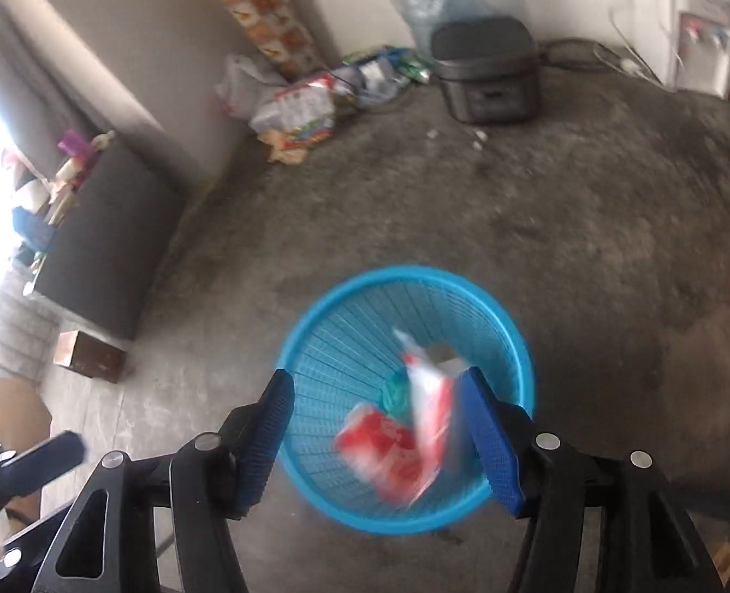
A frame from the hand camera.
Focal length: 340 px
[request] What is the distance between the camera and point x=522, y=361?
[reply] Roughly 24.9 cm from the viewpoint.
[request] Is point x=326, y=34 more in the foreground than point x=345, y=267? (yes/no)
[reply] no
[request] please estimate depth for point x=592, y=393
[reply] 38.1 cm from the camera.
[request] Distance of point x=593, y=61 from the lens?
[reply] Roughly 63.2 cm.
